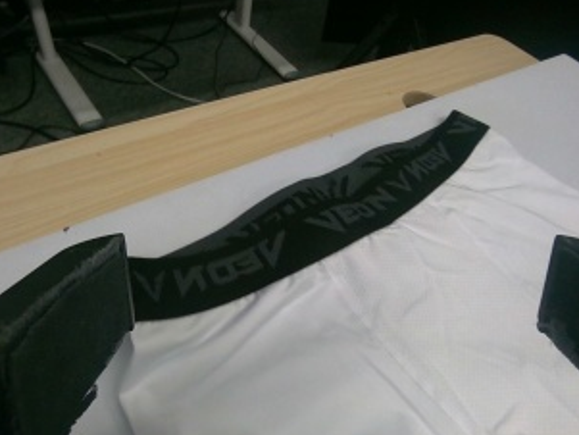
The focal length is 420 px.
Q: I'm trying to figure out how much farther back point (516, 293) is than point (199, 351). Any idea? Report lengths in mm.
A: 62 mm
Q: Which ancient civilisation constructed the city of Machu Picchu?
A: The Inca civilisation
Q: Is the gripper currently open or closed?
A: It is open.
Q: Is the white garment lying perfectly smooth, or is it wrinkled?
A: The white garment is wrinkled.
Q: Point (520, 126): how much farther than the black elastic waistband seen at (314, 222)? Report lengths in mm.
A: 146 mm
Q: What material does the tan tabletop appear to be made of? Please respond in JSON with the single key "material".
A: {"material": "wood"}
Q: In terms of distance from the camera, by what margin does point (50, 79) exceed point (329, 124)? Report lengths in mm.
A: 970 mm
